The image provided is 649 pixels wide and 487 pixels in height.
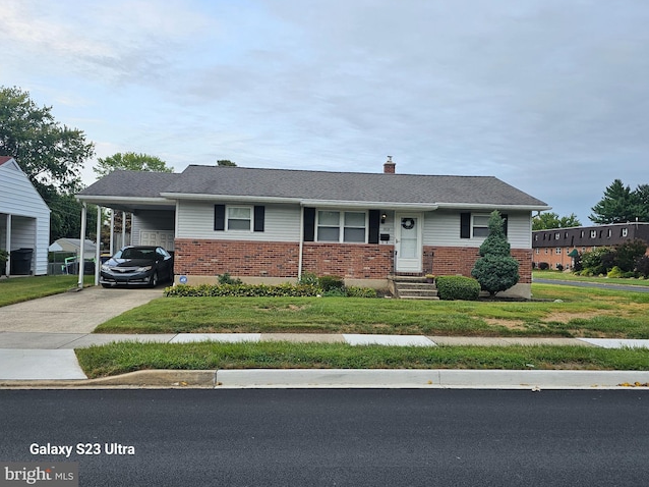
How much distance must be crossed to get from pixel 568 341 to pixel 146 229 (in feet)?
57.3

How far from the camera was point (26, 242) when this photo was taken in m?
23.7

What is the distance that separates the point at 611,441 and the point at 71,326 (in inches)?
358

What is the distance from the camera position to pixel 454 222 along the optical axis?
56.8 ft

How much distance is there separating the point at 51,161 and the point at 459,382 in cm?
4431

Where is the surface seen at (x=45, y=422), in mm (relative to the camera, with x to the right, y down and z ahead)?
(-2774, 1774, 4996)

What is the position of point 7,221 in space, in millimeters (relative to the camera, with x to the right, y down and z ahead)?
(-13301, -917, 21111)

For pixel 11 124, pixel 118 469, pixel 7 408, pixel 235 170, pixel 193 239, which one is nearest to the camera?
pixel 118 469

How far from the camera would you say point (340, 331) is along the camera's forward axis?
31.2 feet

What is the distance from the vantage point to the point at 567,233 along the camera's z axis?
64622 mm

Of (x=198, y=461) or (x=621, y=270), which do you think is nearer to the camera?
(x=198, y=461)

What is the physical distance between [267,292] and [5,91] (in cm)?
3971

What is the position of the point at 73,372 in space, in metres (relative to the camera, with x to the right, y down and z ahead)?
(-3.34, 1.72, 6.71)

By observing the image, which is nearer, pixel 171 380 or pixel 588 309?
pixel 171 380

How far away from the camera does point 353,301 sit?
42.6 ft

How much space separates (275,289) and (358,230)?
386 cm

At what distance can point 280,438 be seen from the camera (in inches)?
185

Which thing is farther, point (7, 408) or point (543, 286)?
point (543, 286)

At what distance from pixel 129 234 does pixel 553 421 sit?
74.5ft

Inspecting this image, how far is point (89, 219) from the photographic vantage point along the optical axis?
4925 cm

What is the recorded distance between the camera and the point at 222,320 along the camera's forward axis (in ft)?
32.5

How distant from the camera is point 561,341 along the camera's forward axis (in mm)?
9054

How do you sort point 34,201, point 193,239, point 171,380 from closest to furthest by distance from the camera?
point 171,380 → point 193,239 → point 34,201
